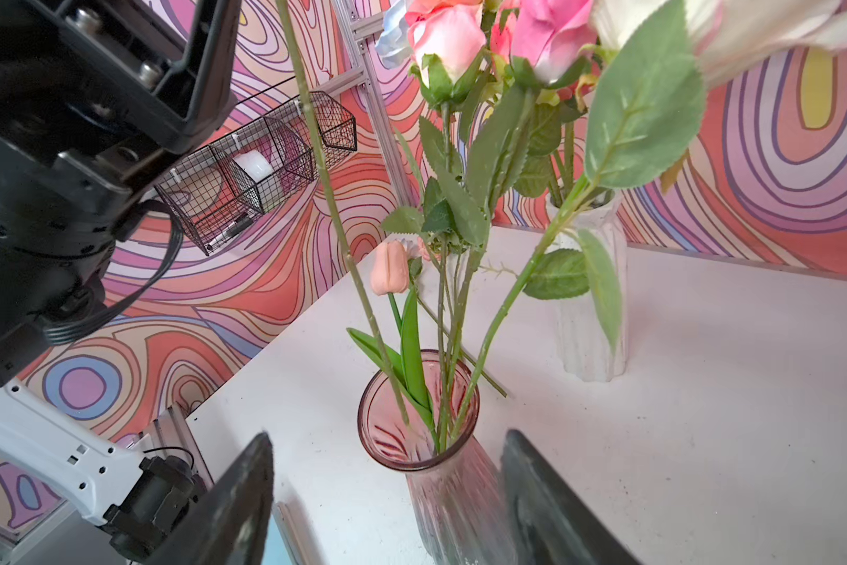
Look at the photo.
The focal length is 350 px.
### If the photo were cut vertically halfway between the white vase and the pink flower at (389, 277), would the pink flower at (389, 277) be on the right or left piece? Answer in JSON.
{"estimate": "left"}

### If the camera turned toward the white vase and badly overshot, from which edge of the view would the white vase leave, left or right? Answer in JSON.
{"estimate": "left"}

